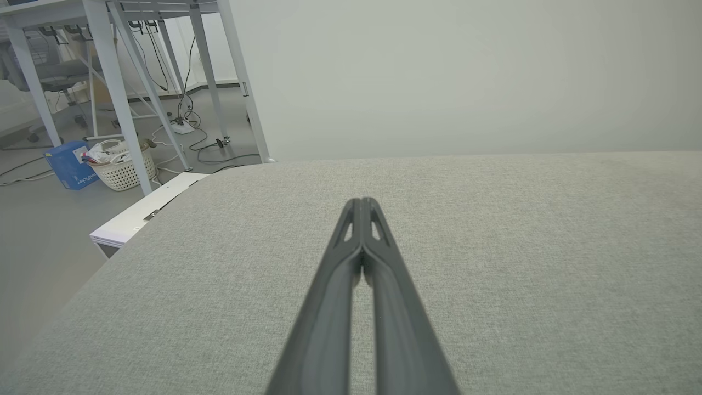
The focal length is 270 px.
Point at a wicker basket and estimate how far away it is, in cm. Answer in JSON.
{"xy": [115, 173], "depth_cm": 117.1}
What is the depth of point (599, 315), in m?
0.20
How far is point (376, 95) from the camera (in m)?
0.64
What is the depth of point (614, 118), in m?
0.59
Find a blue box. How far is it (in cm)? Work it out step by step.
Pixel: (74, 171)
Edges: (63, 144), (84, 186)
Span in pixels = √((84 - 63)² + (186 - 144)²) = 47 px
Physical span ≈ 21.8 cm
Depth = focal length × physical span / span in pixels = 270 × 21.8 / 47 = 125.2 cm
